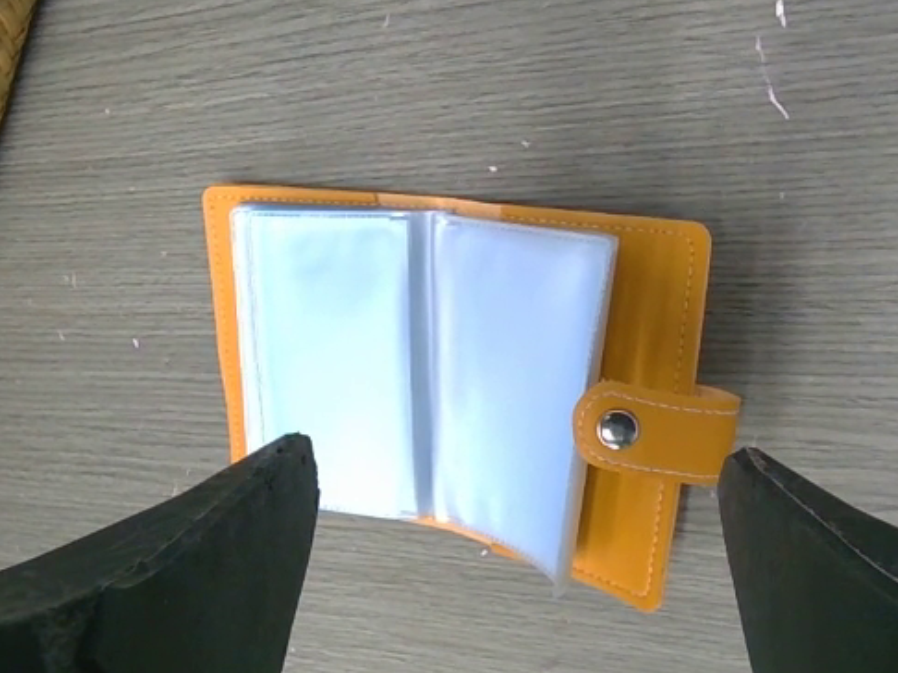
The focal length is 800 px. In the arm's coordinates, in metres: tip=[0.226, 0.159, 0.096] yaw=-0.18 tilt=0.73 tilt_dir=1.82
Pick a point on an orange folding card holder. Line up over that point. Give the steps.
Orange folding card holder: pixel (682, 413)
Spot straight below the gripper: (577, 409)
Offset right in the picture: about 0.022 m
Offset up in the picture: about 0.000 m
Picture right, in the arm's axes = (cos(yaw), sin(yaw)) = (cos(-0.18), sin(-0.18)) = (0.984, -0.179)
Picture up, in the arm's axes = (-sin(yaw), cos(yaw)) = (0.179, 0.984)
Move = offset right * picture right + offset up * picture up = 0.022 * (0.984, -0.179) + 0.000 * (0.179, 0.984) = (0.022, -0.004) m
Goal = tip + move = (0.226, 0.159) + (0.022, -0.004) = (0.248, 0.155) m
Length of the move = sqrt(0.022^2 + (-0.004)^2) = 0.022 m
Already lined up (within 0.02 m)? 0.022 >= 0.02, so no
